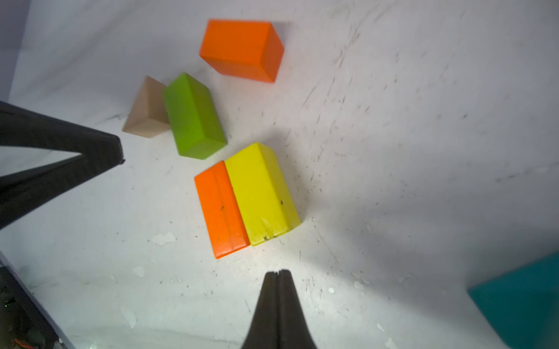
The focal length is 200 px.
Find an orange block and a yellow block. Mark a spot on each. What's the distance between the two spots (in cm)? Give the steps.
Orange block: pixel (241, 49), depth ~ 14.6 cm
Yellow block: pixel (266, 206), depth ~ 12.6 cm
Difference across the image ~ 10.8 cm
Depth difference = 14.6 - 12.6 = 2.0 cm
Total distance = sqrt(difference across the image**2 + depth difference**2) = sqrt(10.8**2 + 2.0**2) = 11.0 cm
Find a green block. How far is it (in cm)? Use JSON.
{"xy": [198, 136], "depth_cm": 15.3}
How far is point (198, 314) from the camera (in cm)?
17.5
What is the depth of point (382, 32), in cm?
13.8
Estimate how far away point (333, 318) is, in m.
0.13
